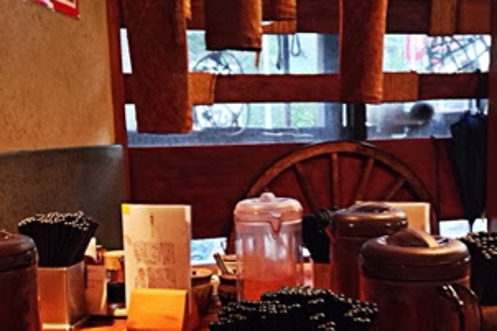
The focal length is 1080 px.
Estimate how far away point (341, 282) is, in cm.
139.7
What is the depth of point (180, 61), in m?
0.97
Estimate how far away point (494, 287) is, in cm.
126.0
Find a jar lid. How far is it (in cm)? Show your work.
Position in the image: (415, 257)
Endpoints: (361, 254), (469, 259)
Size in the image = sqrt((469 - 361)**2 + (259 - 254)**2) = 108 px
Real size ~ 11.0 cm
Distance from the camera = focal length * real size / size in the image = 1080 * 11.0 / 108 = 110.0 cm
